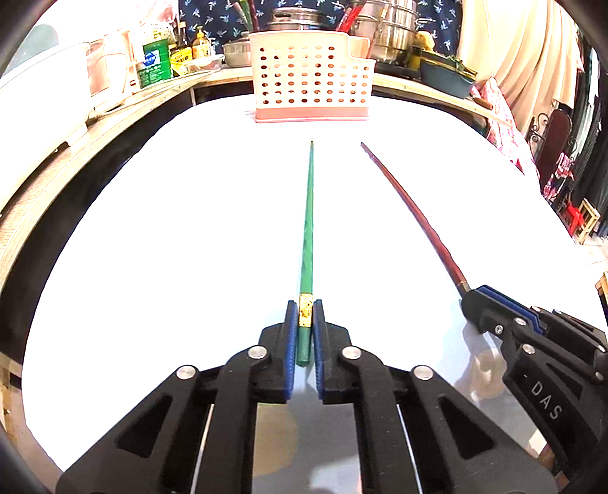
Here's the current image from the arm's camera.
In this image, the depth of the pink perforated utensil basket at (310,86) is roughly 11 in.
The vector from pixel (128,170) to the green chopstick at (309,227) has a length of 11 in.
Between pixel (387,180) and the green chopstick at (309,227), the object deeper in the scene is pixel (387,180).
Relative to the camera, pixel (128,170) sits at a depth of 10 in.
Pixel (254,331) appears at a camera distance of 5 in.
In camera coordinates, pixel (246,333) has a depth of 5 in.
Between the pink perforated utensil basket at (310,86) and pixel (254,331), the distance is 13 in.
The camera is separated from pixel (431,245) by 6 in.
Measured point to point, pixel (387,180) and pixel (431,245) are 3 in apart.
